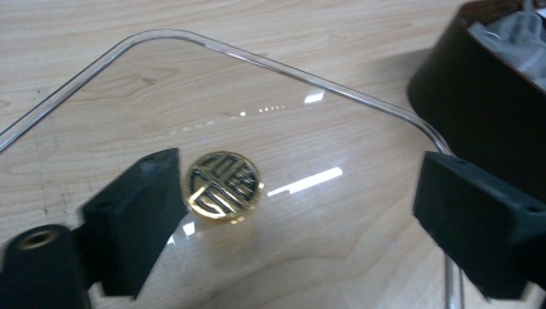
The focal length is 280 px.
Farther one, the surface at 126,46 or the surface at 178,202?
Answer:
The surface at 126,46.
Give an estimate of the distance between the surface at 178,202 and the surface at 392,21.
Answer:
297 millimetres.
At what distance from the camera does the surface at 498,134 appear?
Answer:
167 millimetres.
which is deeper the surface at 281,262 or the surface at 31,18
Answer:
The surface at 31,18.
